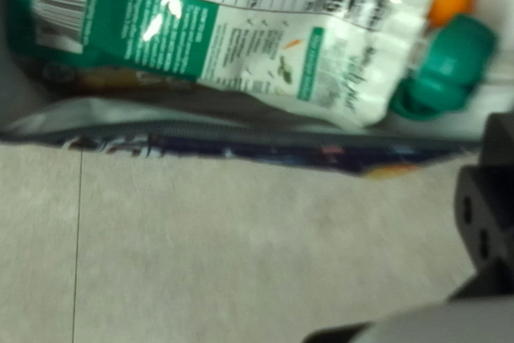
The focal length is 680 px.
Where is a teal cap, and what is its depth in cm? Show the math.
Location: (433, 92)
Endpoints: (424, 57), (471, 92)
Size in the image = √((471 - 424)² + (92 - 57)²) = 59 px
Real size ≈ 1.9 cm
Distance from the camera = focal length · real size / size in the image = 680 · 1.9 / 59 = 21.9 cm
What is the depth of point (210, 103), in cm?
26.0
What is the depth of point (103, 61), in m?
0.235
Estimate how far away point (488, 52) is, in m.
0.215
